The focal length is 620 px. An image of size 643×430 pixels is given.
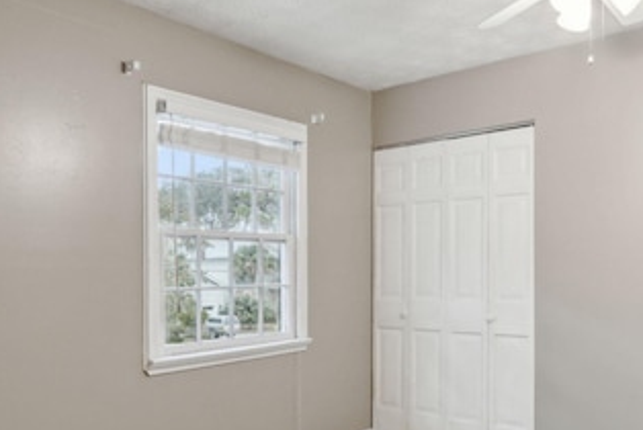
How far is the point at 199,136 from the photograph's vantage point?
363cm

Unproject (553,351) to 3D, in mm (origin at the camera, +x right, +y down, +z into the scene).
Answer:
(1450, 841, 3598)

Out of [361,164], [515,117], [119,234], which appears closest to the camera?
[119,234]

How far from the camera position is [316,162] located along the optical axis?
14.2ft

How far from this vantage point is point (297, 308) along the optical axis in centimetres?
410

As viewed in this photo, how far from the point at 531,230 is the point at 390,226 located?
3.73 feet

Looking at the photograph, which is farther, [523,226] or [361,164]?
[361,164]

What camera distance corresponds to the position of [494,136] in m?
4.05

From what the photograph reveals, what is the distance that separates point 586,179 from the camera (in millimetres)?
3561

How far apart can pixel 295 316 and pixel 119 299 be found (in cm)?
122

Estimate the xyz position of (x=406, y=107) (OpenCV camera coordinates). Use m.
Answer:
(0.64, -0.76, 4.56)

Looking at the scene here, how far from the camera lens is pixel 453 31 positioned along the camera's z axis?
356cm

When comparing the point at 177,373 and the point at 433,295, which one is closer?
the point at 177,373

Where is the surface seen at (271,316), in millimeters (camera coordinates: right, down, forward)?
(-307, 667, 4042)

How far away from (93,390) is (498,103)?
290 cm

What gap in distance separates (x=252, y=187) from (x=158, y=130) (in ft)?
2.29

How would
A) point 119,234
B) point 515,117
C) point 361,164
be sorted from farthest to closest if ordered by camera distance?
point 361,164 > point 515,117 > point 119,234

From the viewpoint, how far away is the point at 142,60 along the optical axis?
3464mm

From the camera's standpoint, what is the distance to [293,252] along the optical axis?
4.14m

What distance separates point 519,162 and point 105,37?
2.42m

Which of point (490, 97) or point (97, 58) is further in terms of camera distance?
point (490, 97)

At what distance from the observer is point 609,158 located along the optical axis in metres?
3.47

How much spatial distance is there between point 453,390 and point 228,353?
5.16 ft
